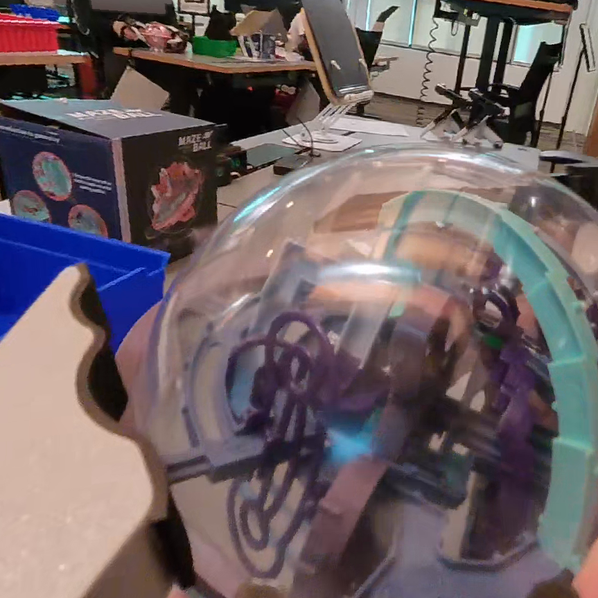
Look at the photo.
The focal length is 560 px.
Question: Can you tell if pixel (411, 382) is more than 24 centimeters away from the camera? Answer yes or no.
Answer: No.

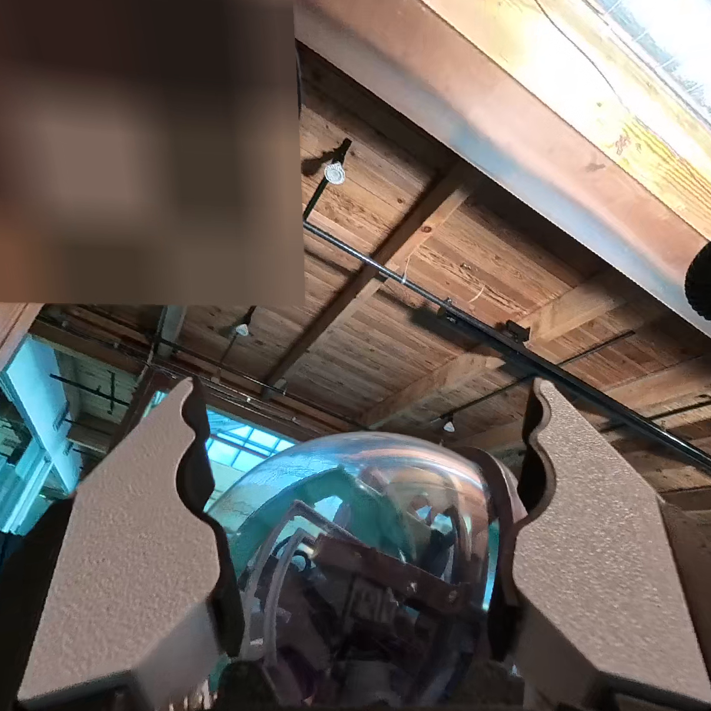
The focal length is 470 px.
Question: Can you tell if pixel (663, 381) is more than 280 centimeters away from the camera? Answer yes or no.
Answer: Yes.

